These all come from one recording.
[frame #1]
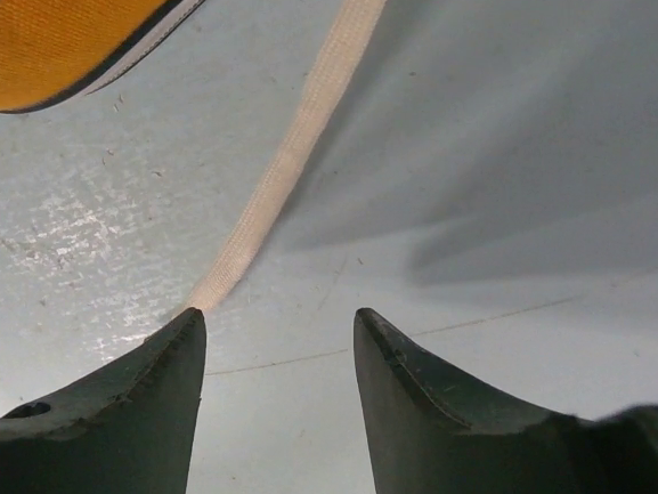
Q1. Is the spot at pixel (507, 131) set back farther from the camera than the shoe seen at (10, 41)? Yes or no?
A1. yes

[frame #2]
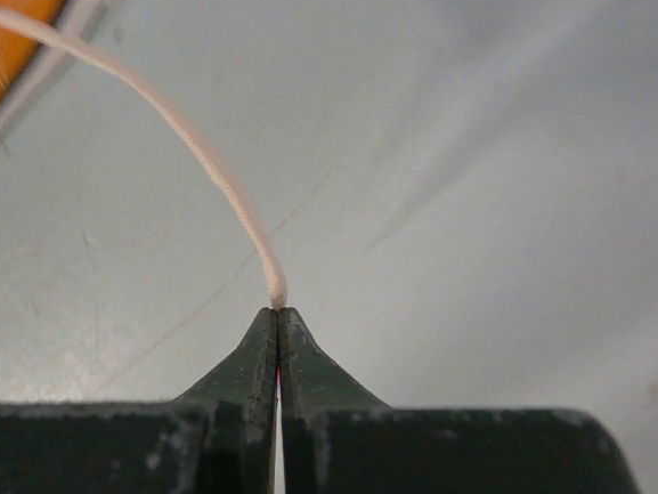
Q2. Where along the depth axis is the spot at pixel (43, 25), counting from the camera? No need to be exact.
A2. 18 cm

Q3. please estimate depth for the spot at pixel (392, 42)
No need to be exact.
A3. 21 cm

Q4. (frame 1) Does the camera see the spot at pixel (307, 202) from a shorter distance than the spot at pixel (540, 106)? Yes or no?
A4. no

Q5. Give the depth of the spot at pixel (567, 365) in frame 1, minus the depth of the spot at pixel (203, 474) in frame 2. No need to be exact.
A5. 13 cm

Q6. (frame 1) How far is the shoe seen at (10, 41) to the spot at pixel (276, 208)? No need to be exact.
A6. 8 cm

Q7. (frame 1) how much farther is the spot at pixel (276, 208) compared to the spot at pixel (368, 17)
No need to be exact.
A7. 3 cm

